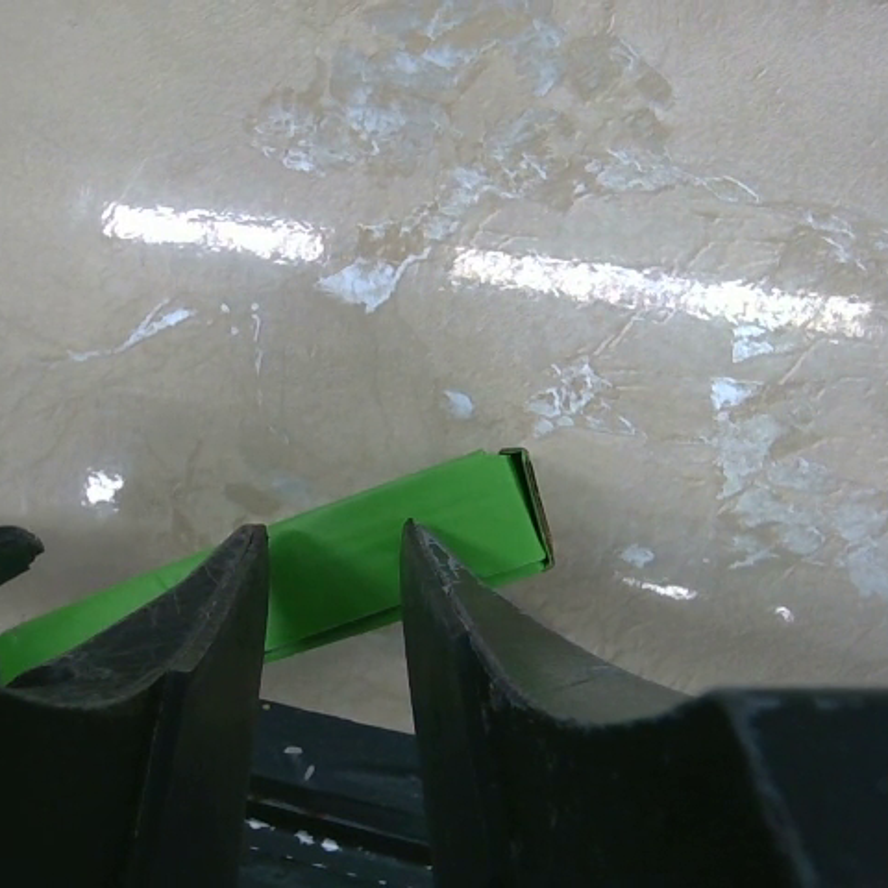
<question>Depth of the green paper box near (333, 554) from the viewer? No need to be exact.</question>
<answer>The green paper box sits about 15 centimetres away.</answer>
